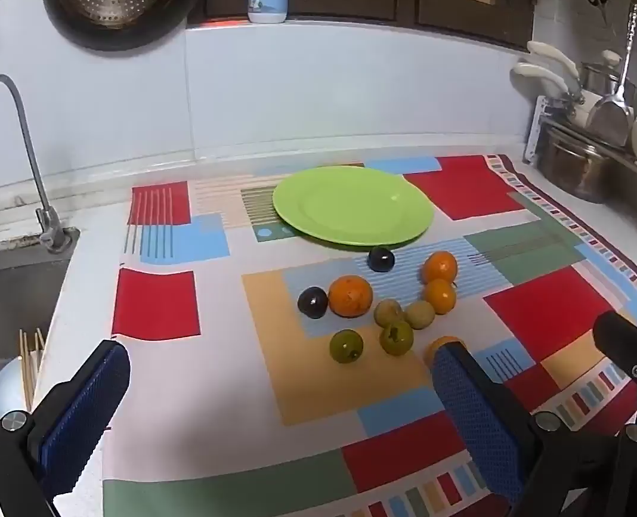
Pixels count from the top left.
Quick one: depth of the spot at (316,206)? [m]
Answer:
0.503m
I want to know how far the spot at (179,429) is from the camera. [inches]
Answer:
9.3in
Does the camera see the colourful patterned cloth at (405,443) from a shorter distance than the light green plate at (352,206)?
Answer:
Yes
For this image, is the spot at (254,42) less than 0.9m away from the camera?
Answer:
Yes
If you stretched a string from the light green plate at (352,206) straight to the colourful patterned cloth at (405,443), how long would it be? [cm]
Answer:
34.0cm
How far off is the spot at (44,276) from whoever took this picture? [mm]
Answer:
379mm
